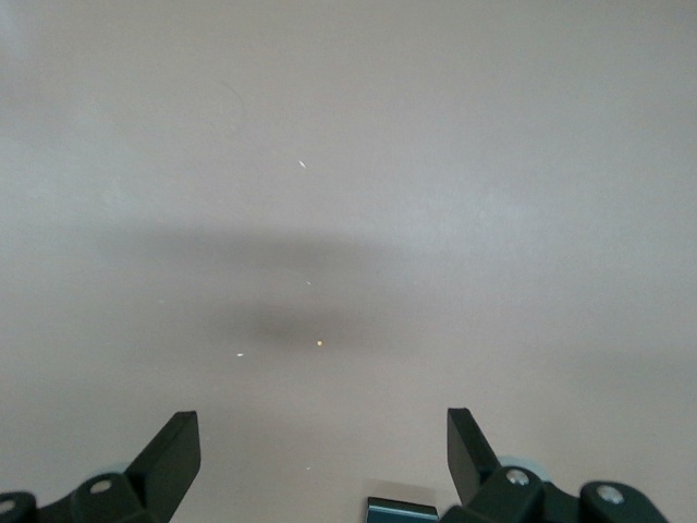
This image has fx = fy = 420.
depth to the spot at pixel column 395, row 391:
17in
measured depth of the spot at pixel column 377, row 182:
16in
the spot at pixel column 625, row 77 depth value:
15in
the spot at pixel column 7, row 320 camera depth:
17in
